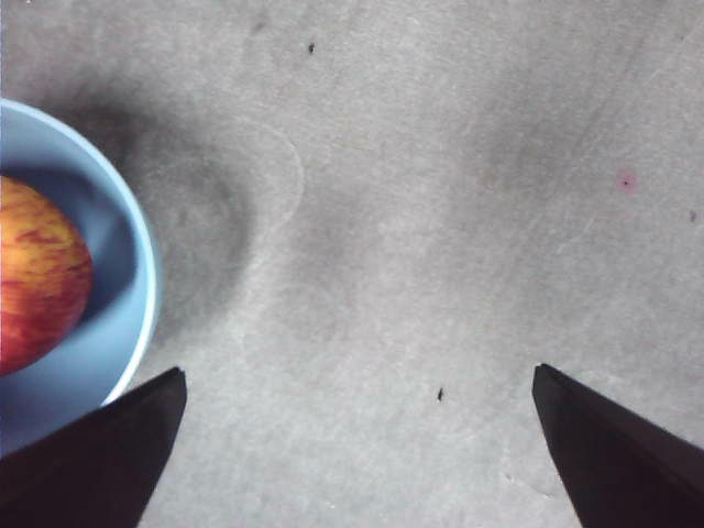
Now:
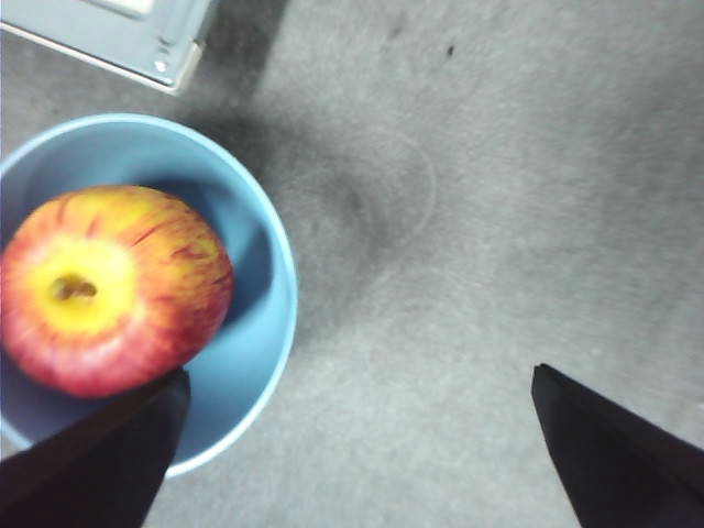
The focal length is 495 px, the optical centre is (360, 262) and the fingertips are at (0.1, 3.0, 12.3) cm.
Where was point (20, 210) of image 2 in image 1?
out of view
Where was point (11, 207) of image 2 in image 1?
out of view
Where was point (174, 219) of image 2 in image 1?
[20, 202]
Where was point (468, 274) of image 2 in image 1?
[335, 258]
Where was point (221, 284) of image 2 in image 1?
[77, 272]
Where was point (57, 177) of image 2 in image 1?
out of view
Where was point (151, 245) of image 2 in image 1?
out of view
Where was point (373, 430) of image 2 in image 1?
[249, 414]
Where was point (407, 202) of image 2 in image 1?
[276, 191]
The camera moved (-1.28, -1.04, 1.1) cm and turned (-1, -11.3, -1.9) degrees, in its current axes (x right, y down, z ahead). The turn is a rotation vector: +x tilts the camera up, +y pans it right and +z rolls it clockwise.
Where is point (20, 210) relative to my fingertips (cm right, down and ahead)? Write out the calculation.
Match in image 1: out of view, so can't triangulate
Estimated depth ≈ 18.2 cm
Right of the camera = (x − centre x) × depth ÷ focal length = (20 − 360) × 18.2 ÷ 495 = -12.5 cm
Down from the camera = (y − centre y) × depth ÷ focal length = (210 − 262) × 18.2 ÷ 495 = -1.9 cm
Offset = (right, down, depth) − fingertips = (-12.5, -1.9, 18.2) − (0.1, 3.0, 12.3) = (-12.6, -4.9, 5.9) cm
Between the fingers? no
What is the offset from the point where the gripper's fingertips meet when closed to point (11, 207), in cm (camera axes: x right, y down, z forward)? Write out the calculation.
Match in image 1: out of view, so can't triangulate
Estimated depth ≈ 17.9 cm
Right of the camera = (x − centre x) × depth ÷ focal length = (11 − 360) × 17.9 ÷ 495 = -12.6 cm
Down from the camera = (y − centre y) × depth ÷ focal length = (207 − 262) × 17.9 ÷ 495 = -2.0 cm
Offset = (right, down, depth) − fingertips = (-12.6, -2.0, 17.9) − (0.1, 3.0, 12.3) = (-12.7, -5.0, 5.6) cm
Between the fingers? no
